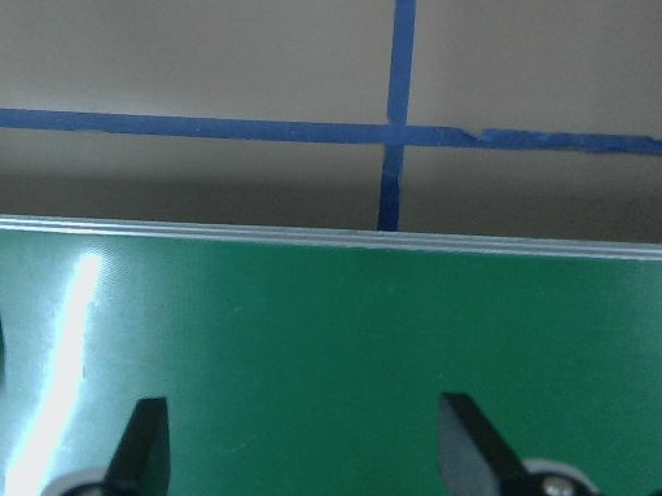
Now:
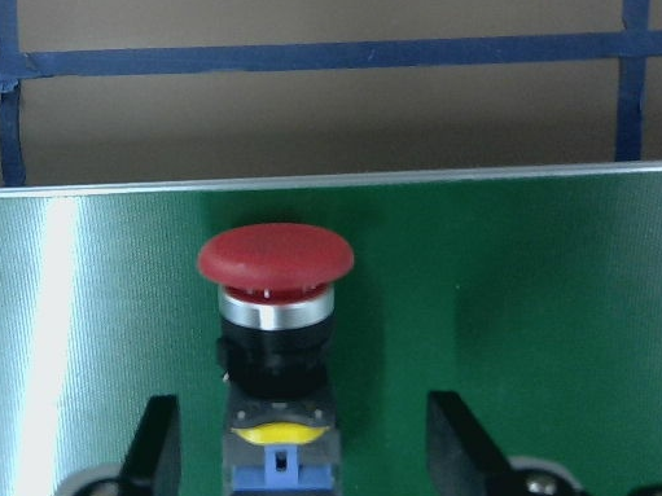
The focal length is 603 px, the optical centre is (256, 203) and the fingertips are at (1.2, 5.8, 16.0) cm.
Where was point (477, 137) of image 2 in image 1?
[274, 195]
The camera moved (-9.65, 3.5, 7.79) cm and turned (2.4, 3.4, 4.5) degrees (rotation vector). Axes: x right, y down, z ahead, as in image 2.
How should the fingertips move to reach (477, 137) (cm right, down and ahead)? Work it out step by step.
Match in image 1: (274, 195)
Lens distortion: small
Without the rotation = (274, 195) rotated by (-2.4, -3.4, -4.5) degrees = (239, 220)
Parallax in x = 239 - 477 = -238 px
Pixels from centre = 239 - 256 = -17 px
Depth = (focal length * move right - pixels from centre * move ahead) / parallax = (603 * (-9.65) - (-17) * 7.79) / (-238) = (-5818.95 - (-132.43)) / (-238) = -5686.52 / (-238) = 23.9 cm
Right of the camera = (x - centre x) * depth / focal length = (477 - 256) * 23.9 / 603 = 8.8 cm
Down from the camera = (y - centre y) * depth / focal length = (137 - 203) * 23.9 / 603 = -2.6 cm
From the fingertips = (right, down, depth) - fingertips = (8.8, -2.6, 23.9) - (1.2, 5.8, 16.0) = (7.6, -8.4, 7.9) cm
Between the fingers? no
